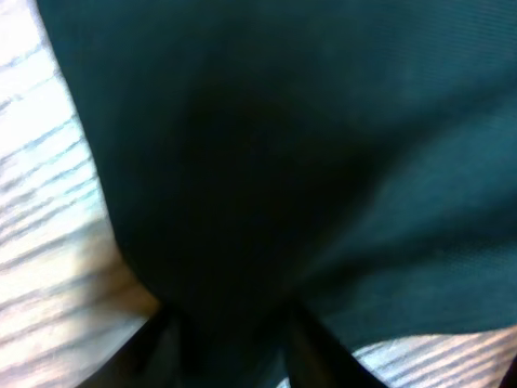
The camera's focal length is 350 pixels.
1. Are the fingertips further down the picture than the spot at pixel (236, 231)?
yes
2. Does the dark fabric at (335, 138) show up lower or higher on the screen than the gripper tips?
higher
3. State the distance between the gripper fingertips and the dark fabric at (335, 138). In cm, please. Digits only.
5.5
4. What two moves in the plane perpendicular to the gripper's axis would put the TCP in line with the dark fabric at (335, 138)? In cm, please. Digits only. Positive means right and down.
[2.6, -4.7]
